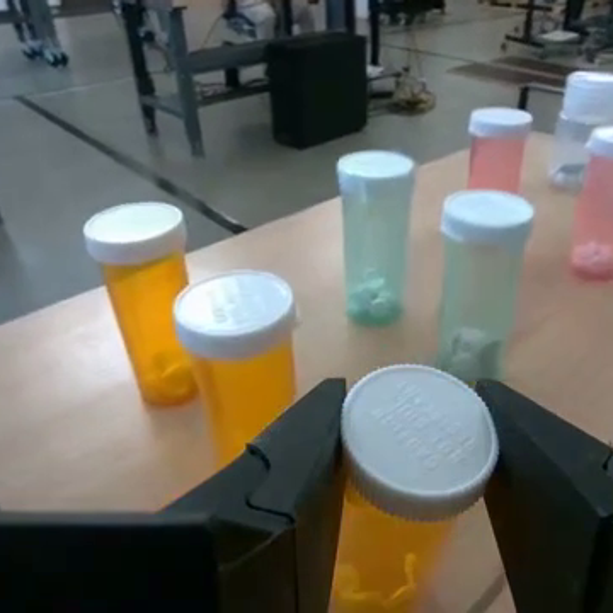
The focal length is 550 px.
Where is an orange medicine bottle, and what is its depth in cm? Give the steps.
Location: (418, 428)
Endpoints: (349, 486), (480, 493)
Span in pixels = √((480 - 349)² + (493 - 486)²) = 131 px
Physical span ≈ 2.1 cm
Distance = focal length · physical span / span in pixels = 550 · 2.1 / 131 = 8.8 cm
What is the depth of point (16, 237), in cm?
236.3
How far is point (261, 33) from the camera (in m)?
3.208
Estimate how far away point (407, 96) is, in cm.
378.0
